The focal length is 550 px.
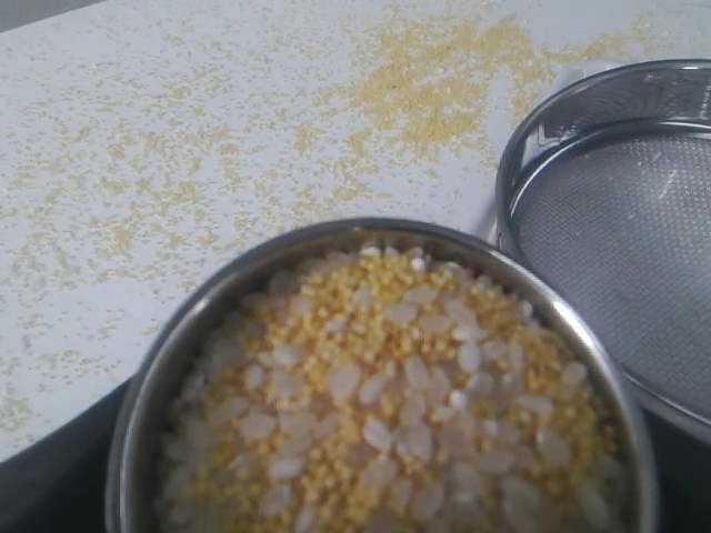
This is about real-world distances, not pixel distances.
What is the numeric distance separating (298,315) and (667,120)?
0.307m

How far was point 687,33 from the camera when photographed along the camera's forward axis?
401 millimetres

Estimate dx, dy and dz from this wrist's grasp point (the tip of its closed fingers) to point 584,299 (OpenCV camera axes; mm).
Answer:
(109, -4, 144)

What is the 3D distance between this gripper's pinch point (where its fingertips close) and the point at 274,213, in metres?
0.203

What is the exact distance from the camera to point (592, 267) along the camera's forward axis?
0.901 ft

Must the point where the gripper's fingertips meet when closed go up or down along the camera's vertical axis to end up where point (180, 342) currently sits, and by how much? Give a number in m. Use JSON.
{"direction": "up", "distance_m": 0.017}

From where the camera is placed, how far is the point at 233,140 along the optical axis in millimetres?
350

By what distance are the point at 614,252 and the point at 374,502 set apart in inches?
9.86

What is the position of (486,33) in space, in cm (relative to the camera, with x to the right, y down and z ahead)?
(9.7, -15.4, 40.7)

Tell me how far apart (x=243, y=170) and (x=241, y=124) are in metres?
0.042

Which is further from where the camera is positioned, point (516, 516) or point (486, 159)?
point (486, 159)

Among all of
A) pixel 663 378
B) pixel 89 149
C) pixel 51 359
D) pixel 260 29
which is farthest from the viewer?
pixel 260 29

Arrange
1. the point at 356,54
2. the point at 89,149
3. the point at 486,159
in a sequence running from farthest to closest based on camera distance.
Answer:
the point at 356,54, the point at 89,149, the point at 486,159

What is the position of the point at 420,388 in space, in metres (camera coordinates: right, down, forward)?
(0.009, 0.020, 0.076)

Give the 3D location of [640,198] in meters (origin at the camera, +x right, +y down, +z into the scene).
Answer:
(0.154, -0.024, 0.298)

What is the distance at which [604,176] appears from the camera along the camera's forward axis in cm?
30.7

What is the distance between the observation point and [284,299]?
0.088m

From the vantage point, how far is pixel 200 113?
1.206 ft

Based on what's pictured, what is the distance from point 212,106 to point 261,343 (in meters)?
0.317

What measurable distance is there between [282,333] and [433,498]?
0.107 feet

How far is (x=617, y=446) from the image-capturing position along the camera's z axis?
7.3 centimetres

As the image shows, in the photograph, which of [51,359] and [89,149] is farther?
[89,149]

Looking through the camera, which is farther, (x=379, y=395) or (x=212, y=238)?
(x=212, y=238)

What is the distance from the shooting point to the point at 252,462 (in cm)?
7.4

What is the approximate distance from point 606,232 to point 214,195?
8.54 inches

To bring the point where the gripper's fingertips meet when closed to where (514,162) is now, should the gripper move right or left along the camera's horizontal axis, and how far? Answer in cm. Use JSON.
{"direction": "right", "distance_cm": 7.6}

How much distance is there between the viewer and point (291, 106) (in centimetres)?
36.7
